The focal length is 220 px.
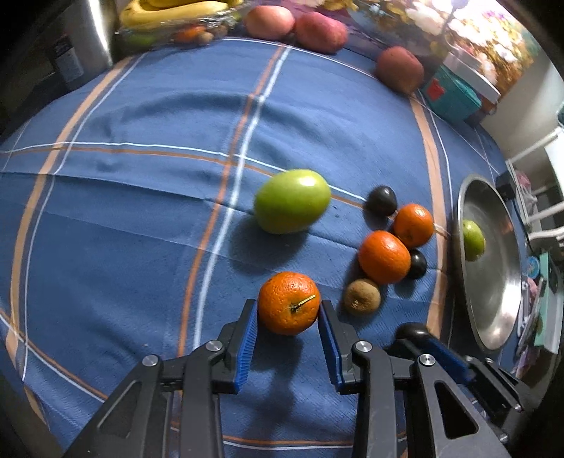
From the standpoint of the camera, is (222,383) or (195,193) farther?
(195,193)

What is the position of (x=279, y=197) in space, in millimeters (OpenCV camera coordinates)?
(-3, -29, 123)

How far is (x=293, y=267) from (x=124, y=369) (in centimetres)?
14.8

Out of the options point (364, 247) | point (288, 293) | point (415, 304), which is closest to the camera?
point (288, 293)

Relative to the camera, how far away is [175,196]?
13.9 cm

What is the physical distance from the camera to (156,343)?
116 millimetres

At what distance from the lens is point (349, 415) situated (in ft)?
0.424

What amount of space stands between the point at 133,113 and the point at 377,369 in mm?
264

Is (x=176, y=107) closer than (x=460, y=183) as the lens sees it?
Yes

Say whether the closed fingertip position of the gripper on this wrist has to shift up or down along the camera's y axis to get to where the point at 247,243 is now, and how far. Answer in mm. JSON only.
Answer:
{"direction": "up", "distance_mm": 37}

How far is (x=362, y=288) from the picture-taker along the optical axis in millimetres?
135

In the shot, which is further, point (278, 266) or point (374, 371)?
point (278, 266)

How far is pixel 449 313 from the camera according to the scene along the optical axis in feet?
0.560

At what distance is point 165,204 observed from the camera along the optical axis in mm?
136

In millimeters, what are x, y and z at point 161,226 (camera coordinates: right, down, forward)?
(-86, -15, 133)

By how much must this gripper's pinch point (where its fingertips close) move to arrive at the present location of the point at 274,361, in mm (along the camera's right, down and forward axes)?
(-7, 42, 0)

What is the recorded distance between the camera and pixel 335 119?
0.589 feet

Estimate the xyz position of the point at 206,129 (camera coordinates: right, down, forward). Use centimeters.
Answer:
(-6.6, -10.0, 15.4)

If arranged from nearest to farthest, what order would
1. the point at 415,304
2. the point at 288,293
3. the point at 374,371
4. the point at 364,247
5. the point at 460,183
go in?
1. the point at 374,371
2. the point at 288,293
3. the point at 364,247
4. the point at 415,304
5. the point at 460,183

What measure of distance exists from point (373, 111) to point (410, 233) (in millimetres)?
153

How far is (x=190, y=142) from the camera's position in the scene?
0.149 m

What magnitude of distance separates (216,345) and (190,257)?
0.240ft

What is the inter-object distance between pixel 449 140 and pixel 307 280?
32.7 cm

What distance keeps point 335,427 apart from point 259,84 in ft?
1.066

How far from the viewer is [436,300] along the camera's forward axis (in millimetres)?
169

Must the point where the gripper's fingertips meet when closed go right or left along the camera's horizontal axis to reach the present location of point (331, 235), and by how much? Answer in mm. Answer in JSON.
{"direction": "right", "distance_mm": 35}

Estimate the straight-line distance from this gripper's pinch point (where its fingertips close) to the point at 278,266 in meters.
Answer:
0.027
